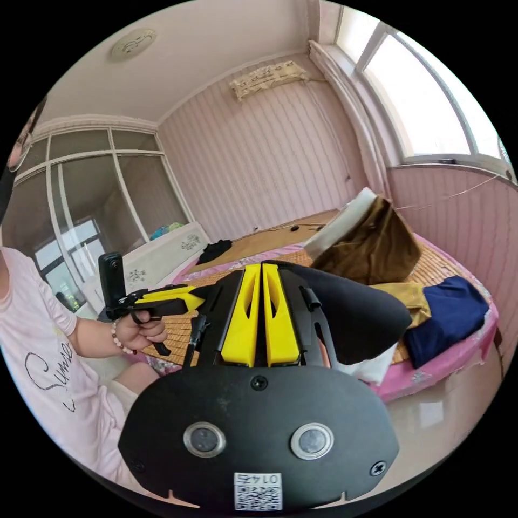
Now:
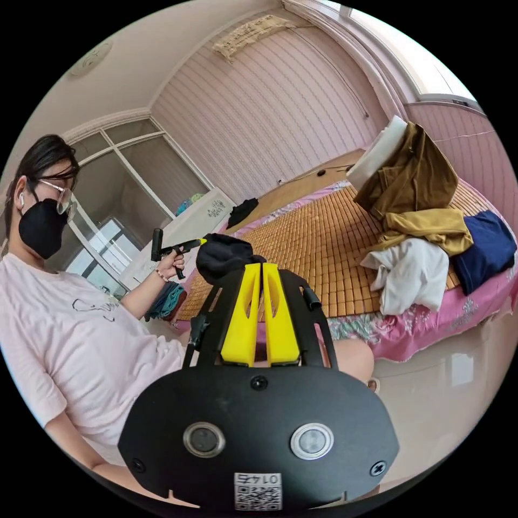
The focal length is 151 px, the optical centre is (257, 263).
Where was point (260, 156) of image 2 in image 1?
[243, 201]
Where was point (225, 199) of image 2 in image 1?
[202, 235]
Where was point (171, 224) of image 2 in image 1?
[143, 247]
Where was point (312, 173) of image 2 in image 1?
[287, 227]
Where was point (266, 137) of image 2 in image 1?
[252, 184]
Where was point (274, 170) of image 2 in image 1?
[253, 217]
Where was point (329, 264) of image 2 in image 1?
hidden
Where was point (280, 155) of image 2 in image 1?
[260, 204]
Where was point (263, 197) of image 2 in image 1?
[238, 241]
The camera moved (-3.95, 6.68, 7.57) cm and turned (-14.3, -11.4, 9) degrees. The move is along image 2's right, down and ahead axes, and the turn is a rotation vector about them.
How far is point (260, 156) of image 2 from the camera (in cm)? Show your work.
In image 1: (243, 201)
Lens distortion: too large to triangulate
Depth by eye: about 181.2 cm
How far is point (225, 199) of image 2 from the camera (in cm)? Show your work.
In image 1: (202, 235)
Lens distortion: small
Without the rotation = (202, 235) rotated by (14.3, 11.4, -9) degrees = (225, 203)
Parallax in y = 203 - 199 = 4 px, too small to triangulate
Depth by eye: about 229.2 cm
